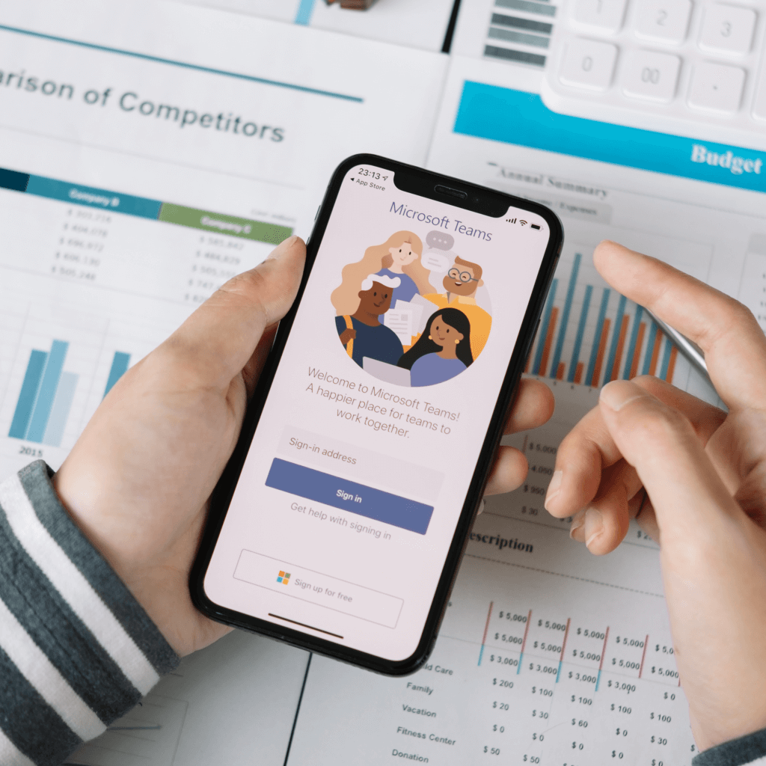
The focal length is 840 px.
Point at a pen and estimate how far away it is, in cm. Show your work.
Pixel: (683, 345)
Edge pixels: (645, 307), (709, 379)
Size in the image = sqrt((709 - 645)^2 + (379 - 307)^2) = 96 px
Real size ≈ 3.1 cm
Depth = focal length * real size / size in the image = 840 * 3.1 / 96 = 27.1 cm
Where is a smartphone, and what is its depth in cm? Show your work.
Pixel: (378, 415)
Edge pixels: (297, 645), (461, 182)
Size in the image = sqrt((461 - 297)^2 + (645 - 182)^2) = 491 px
Real size ≈ 14.2 cm
Depth = focal length * real size / size in the image = 840 * 14.2 / 491 = 24.3 cm
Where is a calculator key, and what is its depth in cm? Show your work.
Pixel: (650, 75)
Edge pixels: (621, 75), (677, 75)
Size in the image = 677 - 621 = 56 px
Real size ≈ 1.9 cm
Depth = focal length * real size / size in the image = 840 * 1.9 / 56 = 28.5 cm
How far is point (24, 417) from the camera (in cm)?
27.5
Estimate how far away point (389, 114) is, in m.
0.29
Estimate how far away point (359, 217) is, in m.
0.25
